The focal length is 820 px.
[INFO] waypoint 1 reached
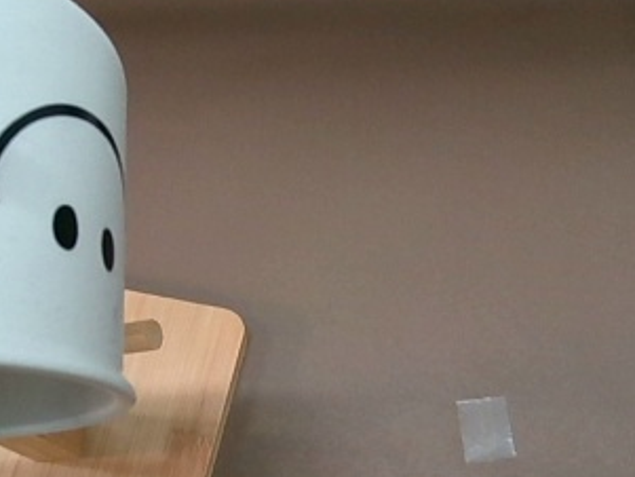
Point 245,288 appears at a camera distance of 432 mm.
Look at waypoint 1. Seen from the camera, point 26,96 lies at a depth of 160 mm.
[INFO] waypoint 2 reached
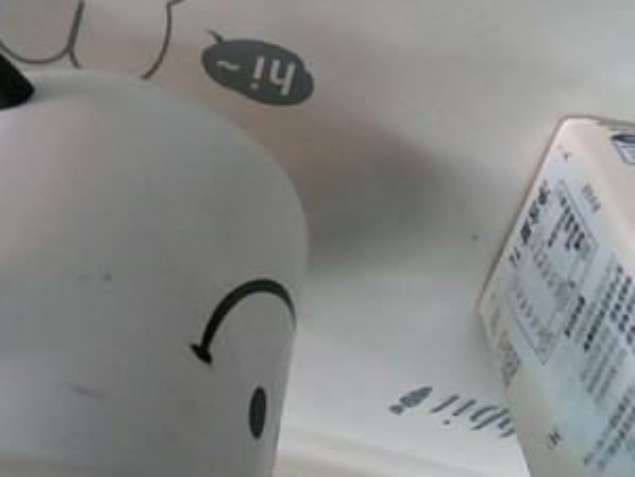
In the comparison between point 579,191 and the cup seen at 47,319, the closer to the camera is the cup seen at 47,319.
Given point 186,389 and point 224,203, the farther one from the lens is point 224,203.
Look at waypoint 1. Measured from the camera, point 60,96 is 168 mm away.
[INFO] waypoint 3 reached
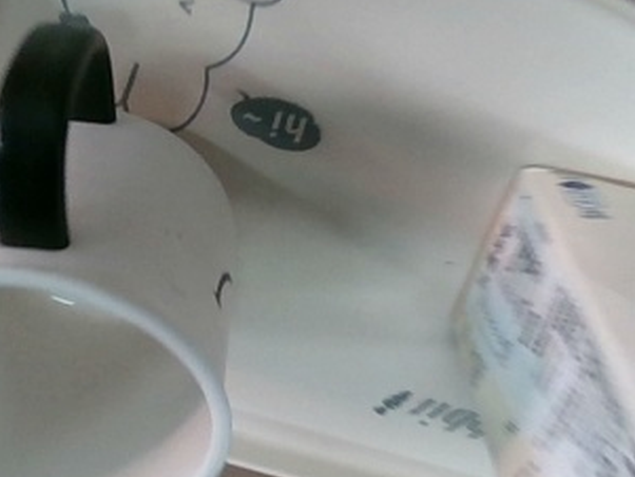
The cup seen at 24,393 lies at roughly 224 mm from the camera.
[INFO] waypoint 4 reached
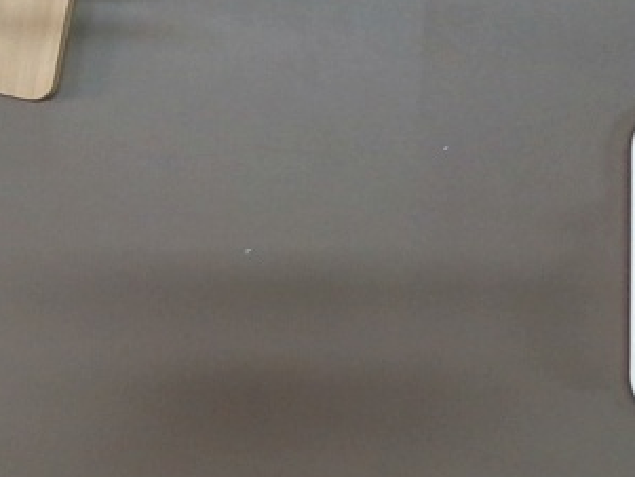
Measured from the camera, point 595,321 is 549 mm away.
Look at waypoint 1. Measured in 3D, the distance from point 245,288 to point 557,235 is 166 mm.
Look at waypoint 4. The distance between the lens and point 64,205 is 534 mm.
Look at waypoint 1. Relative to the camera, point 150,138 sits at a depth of 476 mm.
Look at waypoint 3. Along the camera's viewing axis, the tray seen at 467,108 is 241 mm out.
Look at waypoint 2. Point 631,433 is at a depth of 168 mm.
